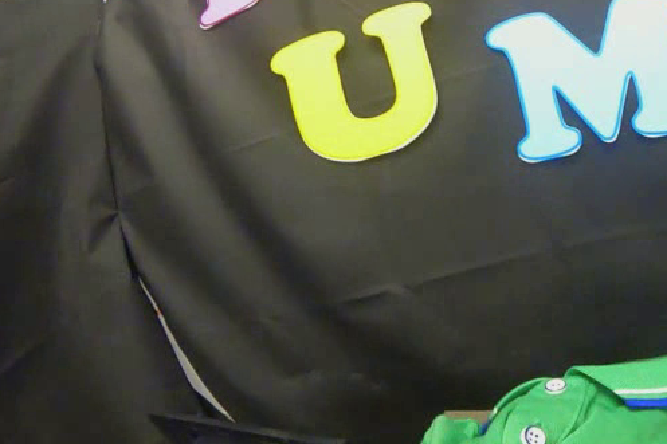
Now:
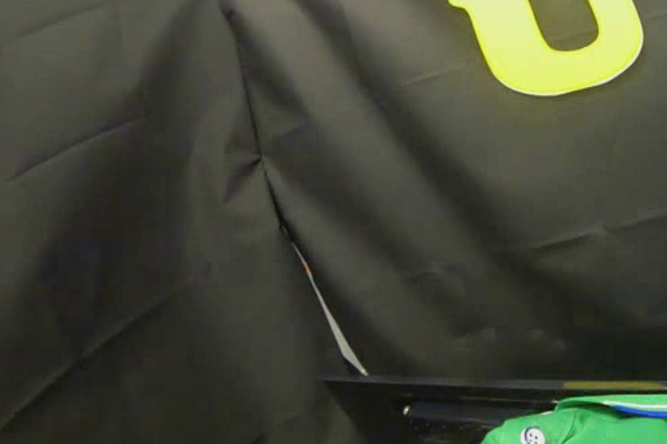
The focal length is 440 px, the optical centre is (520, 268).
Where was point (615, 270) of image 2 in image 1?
[413, 322]
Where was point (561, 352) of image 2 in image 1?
[379, 393]
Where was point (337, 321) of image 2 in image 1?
[188, 359]
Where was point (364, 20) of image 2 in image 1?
[203, 84]
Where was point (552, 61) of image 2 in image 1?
[354, 127]
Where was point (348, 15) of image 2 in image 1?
[190, 78]
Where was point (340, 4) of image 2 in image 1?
[185, 67]
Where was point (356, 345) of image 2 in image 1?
[206, 381]
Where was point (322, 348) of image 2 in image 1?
[172, 385]
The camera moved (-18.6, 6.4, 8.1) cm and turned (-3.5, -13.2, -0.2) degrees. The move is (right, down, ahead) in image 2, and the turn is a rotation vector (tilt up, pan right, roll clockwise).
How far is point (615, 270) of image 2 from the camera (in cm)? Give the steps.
Same point in image 1: (413, 322)
Lens distortion: too large to triangulate
Depth by eye ≈ 79.4 cm
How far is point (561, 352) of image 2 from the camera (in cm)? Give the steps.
Same point in image 1: (379, 393)
Lens distortion: too large to triangulate
Depth by eye ≈ 88.7 cm
